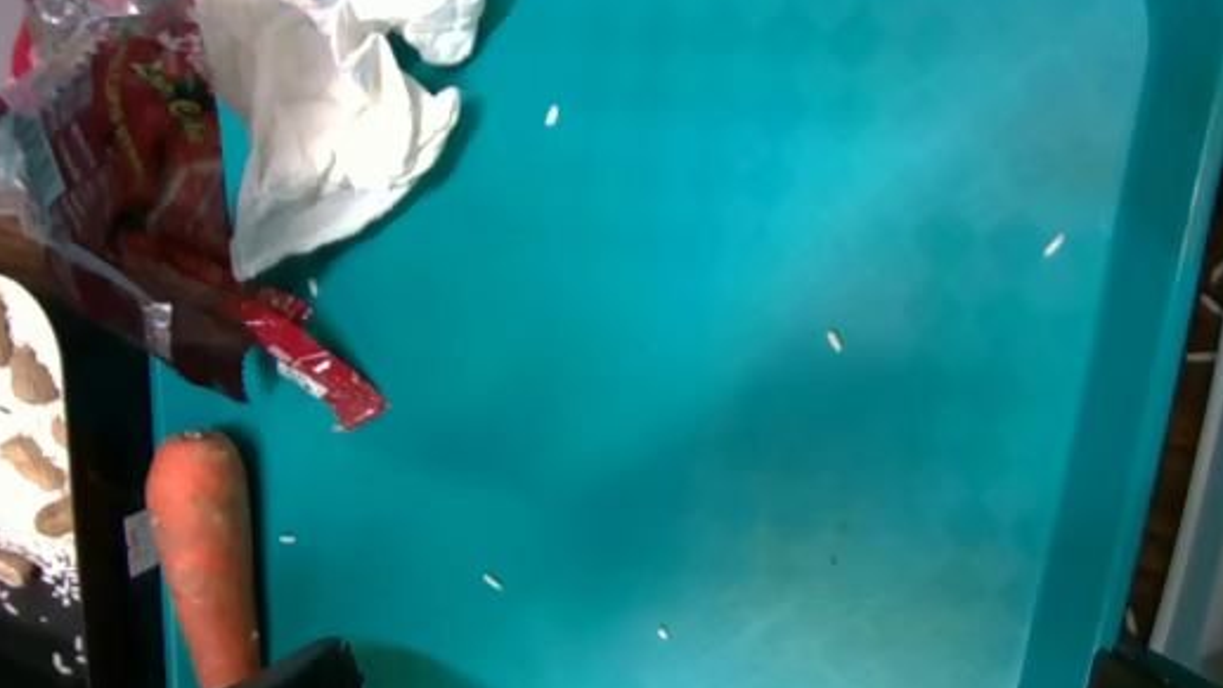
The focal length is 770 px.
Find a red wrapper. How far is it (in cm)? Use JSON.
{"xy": [105, 121], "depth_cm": 17.5}
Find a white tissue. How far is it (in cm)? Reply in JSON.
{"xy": [346, 121], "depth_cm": 20.0}
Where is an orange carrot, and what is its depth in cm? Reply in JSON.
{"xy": [195, 485], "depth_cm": 24.4}
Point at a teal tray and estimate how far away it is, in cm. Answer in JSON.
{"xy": [831, 147], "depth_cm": 19.0}
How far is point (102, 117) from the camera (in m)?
0.173
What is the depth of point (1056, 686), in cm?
19.1
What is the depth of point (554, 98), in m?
0.209
